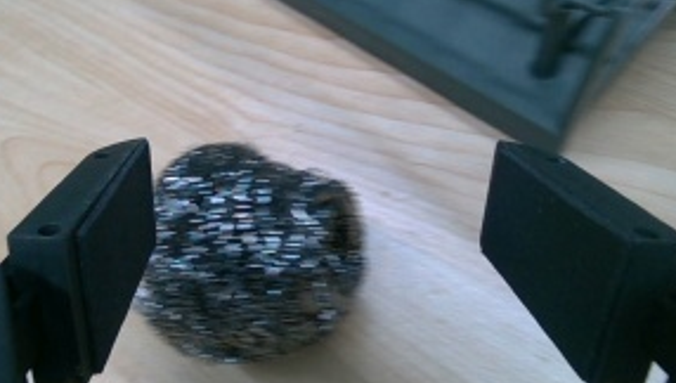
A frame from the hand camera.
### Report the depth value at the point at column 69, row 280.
64 mm

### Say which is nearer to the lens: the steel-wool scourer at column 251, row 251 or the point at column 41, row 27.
the steel-wool scourer at column 251, row 251

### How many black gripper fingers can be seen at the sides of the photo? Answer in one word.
Two

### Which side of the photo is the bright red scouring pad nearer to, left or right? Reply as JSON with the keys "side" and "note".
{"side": "left", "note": "The scouring pad is not bright red; it is dark grey and silvery."}

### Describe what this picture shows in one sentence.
A shiny metallic scouring pad sits on a light wood-grain surface between two black gripper fingers, with part of a dark grey-green object behind it at the top right.

